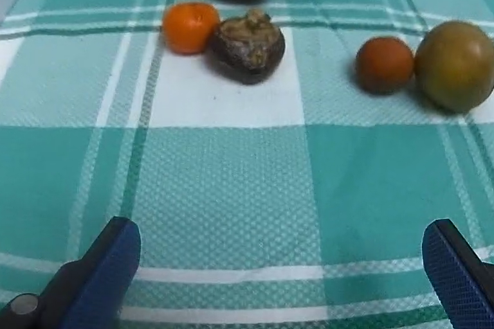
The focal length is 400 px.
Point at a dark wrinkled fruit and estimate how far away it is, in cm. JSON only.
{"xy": [247, 47], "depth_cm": 19.9}
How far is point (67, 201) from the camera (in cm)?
15.5
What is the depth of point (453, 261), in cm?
9.2
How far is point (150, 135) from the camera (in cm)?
18.3
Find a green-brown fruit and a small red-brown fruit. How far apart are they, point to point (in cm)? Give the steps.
Green-brown fruit: pixel (458, 65), depth ≈ 17.9 cm
Small red-brown fruit: pixel (384, 65), depth ≈ 19.6 cm
Difference across the image ≈ 3.4 cm
Depth difference = 19.6 - 17.9 = 1.7 cm
Straight-line distance = √(difference across the image² + depth difference²) = √(3.4² + 1.7²) = 3.8 cm
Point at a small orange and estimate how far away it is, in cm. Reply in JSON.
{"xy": [189, 25], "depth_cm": 21.0}
